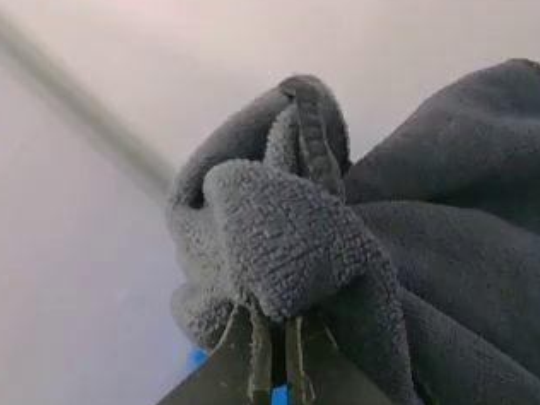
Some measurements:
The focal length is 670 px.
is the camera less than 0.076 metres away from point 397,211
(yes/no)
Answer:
no
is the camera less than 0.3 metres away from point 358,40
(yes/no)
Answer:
no
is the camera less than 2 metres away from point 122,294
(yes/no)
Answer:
yes
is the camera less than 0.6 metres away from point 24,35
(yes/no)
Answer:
no
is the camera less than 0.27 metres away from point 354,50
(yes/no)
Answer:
no
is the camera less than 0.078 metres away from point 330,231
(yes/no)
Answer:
no
